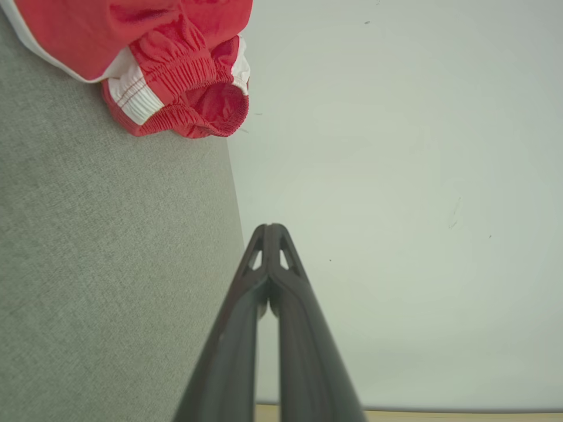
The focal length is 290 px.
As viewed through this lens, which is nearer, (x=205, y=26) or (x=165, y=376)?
(x=205, y=26)

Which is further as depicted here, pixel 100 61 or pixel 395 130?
pixel 395 130

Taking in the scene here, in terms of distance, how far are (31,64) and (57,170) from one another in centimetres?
5.1

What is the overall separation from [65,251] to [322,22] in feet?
1.654

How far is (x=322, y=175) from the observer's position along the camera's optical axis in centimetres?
63.7

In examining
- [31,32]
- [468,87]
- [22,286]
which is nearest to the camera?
[31,32]

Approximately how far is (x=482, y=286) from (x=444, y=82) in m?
0.532

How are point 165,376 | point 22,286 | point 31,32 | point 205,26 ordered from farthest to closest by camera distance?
1. point 165,376
2. point 205,26
3. point 22,286
4. point 31,32

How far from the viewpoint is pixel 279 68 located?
0.517 meters

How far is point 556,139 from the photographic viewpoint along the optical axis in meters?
0.544

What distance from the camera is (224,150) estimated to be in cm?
42.0

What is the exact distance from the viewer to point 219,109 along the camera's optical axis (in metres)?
0.279

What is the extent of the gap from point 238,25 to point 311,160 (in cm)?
39.6

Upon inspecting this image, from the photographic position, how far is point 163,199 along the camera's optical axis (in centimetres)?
23.3

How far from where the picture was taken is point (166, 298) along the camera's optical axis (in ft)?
0.795

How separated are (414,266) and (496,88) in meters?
0.429

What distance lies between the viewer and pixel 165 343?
0.803ft

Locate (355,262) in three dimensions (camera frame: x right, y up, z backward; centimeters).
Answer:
(19.4, -13.5, -76.0)

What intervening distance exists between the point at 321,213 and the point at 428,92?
327 mm

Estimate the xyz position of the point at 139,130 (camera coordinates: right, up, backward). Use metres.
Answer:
(-0.093, 0.053, -0.182)

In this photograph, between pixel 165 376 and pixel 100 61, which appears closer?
pixel 100 61

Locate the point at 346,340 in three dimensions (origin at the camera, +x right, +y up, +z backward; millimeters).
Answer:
(206, -410, -924)

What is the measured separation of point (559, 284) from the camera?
71.8 cm
